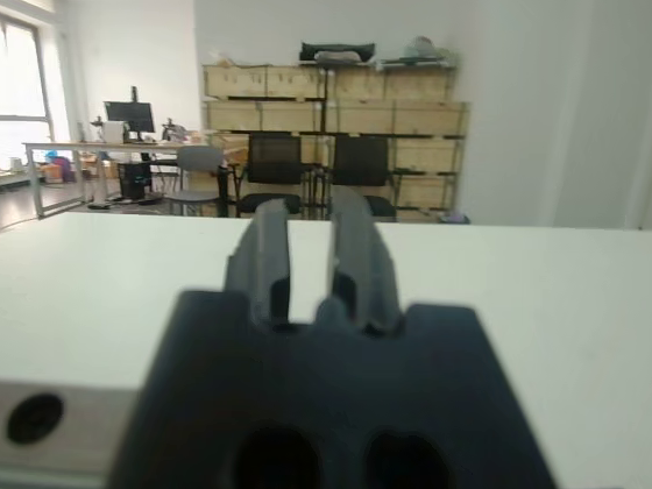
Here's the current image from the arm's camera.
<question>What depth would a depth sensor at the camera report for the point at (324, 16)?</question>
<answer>About 264 cm.</answer>
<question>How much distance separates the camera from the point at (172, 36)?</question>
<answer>About 342 cm.</answer>
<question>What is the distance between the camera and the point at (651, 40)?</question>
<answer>About 166 cm.</answer>
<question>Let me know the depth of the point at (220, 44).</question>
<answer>About 268 cm.</answer>
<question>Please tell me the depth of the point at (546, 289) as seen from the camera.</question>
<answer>About 42 cm.</answer>
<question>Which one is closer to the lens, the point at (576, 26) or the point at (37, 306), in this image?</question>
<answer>The point at (37, 306).</answer>
